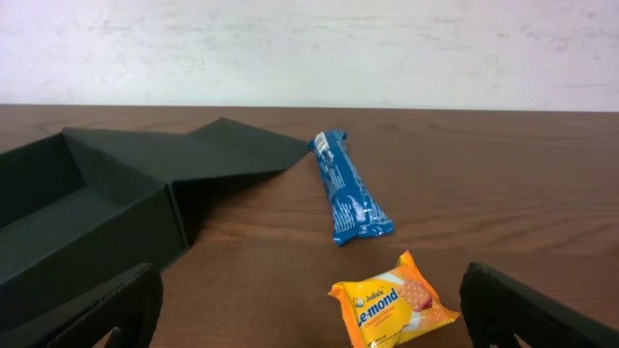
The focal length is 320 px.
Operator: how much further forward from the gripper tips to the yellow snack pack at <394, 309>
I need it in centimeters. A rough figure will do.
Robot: 10 cm
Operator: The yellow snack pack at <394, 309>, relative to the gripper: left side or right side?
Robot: right
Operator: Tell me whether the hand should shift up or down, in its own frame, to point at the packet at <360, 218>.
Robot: down
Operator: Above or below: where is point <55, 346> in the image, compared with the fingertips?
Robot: below
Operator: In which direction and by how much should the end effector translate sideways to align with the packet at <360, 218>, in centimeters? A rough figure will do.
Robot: right: 5 cm
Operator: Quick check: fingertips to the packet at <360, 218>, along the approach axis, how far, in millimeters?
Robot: 183 mm
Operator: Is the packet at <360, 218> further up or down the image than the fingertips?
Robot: up
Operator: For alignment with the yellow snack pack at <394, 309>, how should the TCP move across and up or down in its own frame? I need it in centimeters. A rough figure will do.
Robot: right: 6 cm; down: 12 cm
